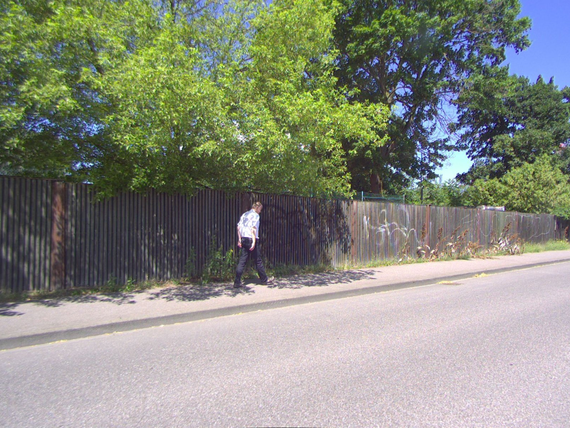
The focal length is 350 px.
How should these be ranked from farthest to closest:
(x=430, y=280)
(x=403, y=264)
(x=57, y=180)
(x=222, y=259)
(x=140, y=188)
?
(x=403, y=264) > (x=430, y=280) > (x=222, y=259) > (x=140, y=188) > (x=57, y=180)

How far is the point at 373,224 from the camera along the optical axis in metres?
11.9

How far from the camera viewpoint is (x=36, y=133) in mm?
8259

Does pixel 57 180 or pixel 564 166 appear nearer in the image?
pixel 57 180

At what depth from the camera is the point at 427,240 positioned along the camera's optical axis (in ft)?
45.0

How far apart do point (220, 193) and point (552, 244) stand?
20846 mm

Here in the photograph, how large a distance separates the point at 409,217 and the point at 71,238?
10706 mm

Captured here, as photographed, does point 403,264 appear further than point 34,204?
Yes

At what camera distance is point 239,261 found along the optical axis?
7.42 metres

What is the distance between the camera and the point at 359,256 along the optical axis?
11444mm

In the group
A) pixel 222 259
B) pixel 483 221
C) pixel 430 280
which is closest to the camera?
pixel 222 259

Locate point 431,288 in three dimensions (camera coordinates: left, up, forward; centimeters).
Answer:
(-349, -168, 831)

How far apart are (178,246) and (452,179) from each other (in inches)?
1359

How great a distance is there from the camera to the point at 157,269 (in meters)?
7.66

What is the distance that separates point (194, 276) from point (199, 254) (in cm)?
50

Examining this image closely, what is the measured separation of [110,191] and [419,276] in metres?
7.59

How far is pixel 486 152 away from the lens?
3368 centimetres

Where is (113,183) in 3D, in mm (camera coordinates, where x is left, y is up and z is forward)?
(3482, 601, 7134)

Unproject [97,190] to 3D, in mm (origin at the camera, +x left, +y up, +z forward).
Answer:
(3591, 432, 6715)

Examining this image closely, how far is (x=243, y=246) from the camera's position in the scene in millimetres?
7475

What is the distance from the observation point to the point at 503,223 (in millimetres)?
16742

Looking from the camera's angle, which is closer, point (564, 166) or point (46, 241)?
point (46, 241)

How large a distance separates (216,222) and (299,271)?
2.51 metres
